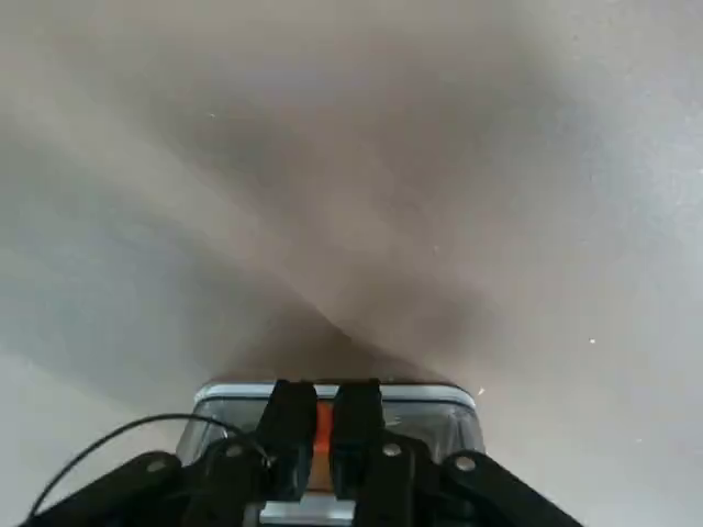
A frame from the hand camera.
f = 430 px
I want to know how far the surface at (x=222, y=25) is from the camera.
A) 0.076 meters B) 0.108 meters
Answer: B) 0.108 meters
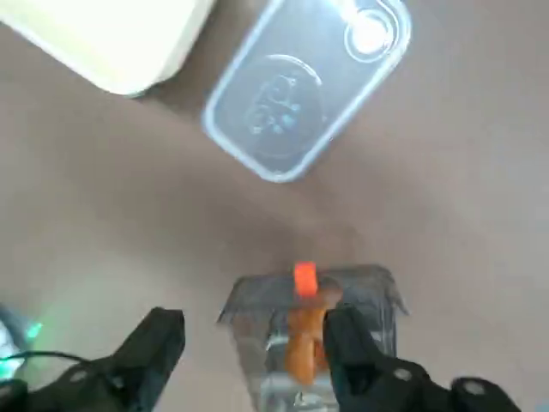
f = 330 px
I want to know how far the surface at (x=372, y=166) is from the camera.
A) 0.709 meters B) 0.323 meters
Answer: B) 0.323 meters
